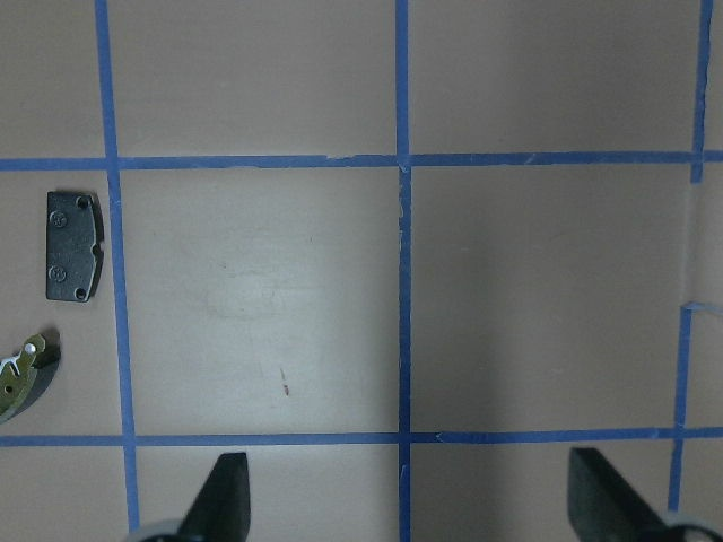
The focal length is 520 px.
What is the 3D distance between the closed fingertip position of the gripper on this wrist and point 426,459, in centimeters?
32.3

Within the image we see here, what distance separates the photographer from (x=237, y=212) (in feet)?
1.427

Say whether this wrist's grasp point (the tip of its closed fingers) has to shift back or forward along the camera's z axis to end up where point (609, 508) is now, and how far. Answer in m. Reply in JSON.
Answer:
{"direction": "back", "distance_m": 0.040}

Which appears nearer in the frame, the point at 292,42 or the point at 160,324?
the point at 292,42

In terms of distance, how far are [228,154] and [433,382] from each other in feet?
0.846

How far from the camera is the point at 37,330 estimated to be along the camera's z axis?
0.446 metres

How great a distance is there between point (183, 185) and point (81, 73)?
119 millimetres

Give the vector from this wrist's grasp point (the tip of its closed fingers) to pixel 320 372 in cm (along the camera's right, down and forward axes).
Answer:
(-5.1, 2.8, 29.2)

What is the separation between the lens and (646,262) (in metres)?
0.441

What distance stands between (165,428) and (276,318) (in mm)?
139

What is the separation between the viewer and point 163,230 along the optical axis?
436mm

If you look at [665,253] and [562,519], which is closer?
[665,253]

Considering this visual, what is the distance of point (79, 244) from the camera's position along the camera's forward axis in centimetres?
42.8

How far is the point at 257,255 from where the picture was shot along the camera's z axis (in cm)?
43.9

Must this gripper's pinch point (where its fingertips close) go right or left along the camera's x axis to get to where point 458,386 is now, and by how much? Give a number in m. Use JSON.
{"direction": "right", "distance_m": 0.069}

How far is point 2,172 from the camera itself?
1.411 ft

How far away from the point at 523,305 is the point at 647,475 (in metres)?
0.194

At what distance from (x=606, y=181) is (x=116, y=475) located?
19.35 inches

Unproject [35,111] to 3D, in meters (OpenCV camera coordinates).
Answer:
(-0.267, -0.132, 0.424)

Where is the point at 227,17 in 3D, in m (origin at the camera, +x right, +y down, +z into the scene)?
(-0.109, -0.203, 0.416)

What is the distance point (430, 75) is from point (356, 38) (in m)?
0.066

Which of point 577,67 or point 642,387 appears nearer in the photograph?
point 577,67

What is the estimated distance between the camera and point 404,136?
16.84 inches

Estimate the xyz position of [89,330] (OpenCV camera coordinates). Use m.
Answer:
(-0.234, 0.049, 0.446)

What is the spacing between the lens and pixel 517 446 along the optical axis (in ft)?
1.512
